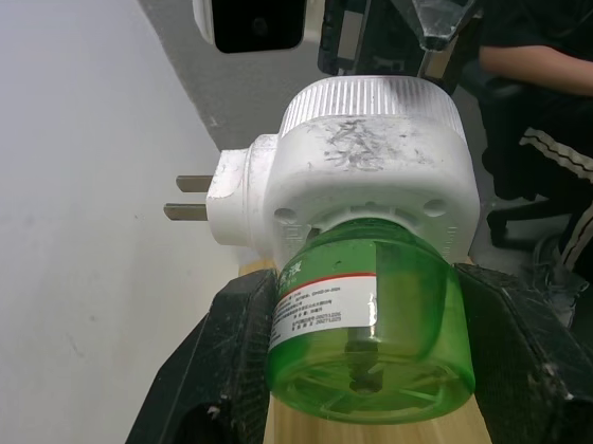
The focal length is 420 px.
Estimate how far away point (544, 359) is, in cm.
6.0
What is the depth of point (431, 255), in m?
0.081
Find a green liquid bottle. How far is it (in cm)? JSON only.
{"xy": [370, 348], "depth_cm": 6.7}
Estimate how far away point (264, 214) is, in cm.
9.9
